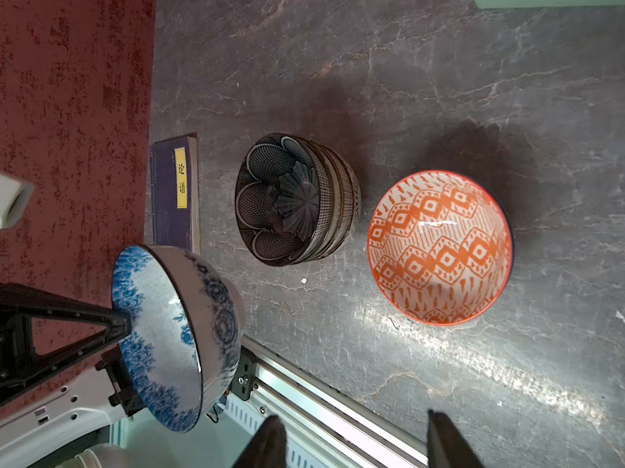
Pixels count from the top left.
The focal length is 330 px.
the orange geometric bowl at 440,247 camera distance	30.1 cm
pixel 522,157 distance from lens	27.5 cm
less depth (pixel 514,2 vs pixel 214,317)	Pixel 214,317
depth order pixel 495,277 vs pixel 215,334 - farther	Pixel 495,277
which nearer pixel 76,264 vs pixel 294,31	Pixel 294,31
